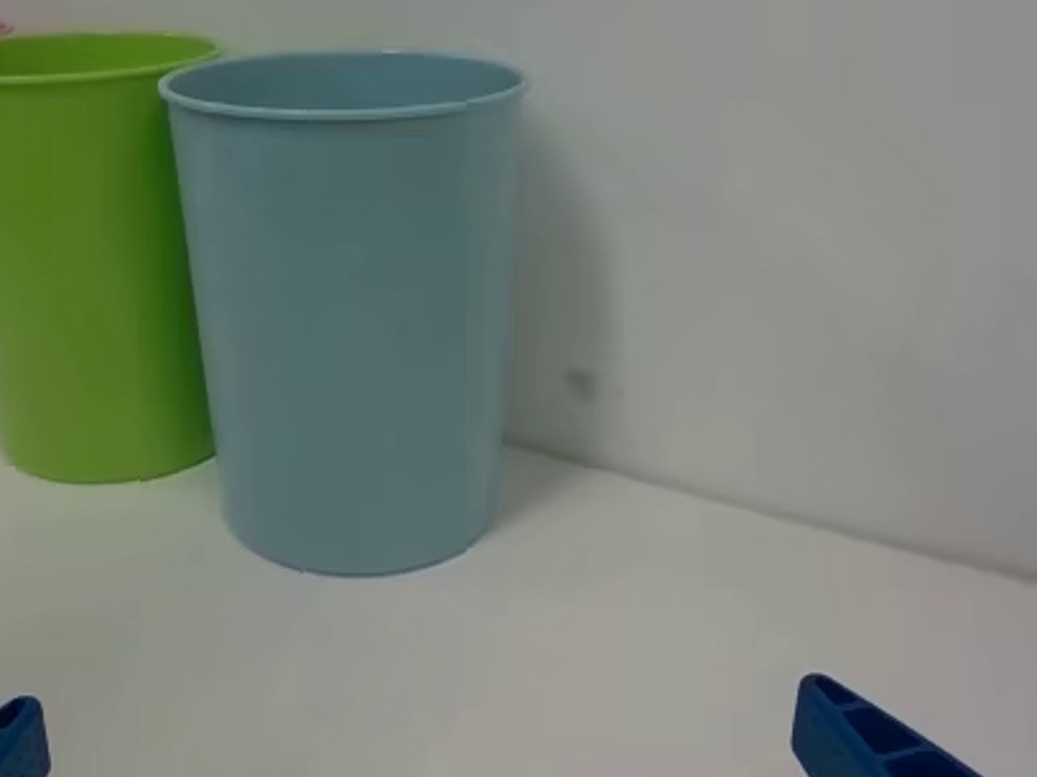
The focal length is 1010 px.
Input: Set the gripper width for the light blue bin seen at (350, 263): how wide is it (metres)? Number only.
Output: 0.142
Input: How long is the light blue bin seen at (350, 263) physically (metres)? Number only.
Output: 0.265
